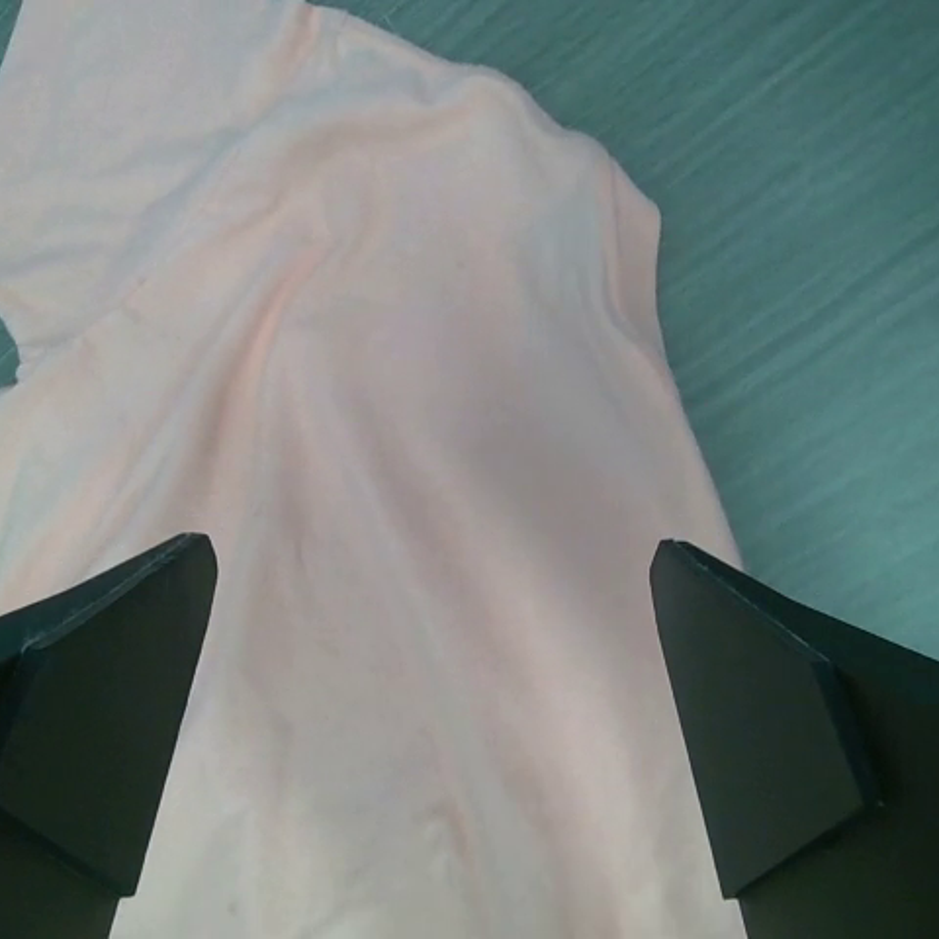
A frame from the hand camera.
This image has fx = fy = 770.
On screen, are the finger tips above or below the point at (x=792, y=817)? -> above
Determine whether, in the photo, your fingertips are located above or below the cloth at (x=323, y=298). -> below
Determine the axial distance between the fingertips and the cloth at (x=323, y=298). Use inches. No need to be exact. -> 8
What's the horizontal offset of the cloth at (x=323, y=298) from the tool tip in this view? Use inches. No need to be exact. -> 2 to the left
